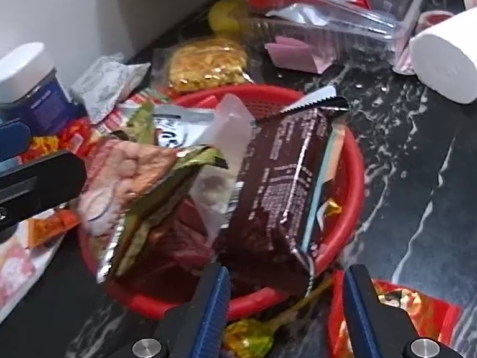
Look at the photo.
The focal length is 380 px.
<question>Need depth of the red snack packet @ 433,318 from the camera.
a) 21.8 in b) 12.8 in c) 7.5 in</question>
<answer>c</answer>
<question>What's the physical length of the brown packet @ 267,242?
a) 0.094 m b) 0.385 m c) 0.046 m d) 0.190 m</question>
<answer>a</answer>
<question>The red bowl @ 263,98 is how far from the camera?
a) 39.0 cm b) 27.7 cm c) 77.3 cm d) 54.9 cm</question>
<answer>b</answer>
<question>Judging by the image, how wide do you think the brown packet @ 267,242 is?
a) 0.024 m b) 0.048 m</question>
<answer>b</answer>
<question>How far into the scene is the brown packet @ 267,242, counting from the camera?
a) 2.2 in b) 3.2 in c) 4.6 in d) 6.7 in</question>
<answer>d</answer>
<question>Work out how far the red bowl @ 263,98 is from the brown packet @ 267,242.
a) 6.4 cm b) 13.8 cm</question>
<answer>b</answer>
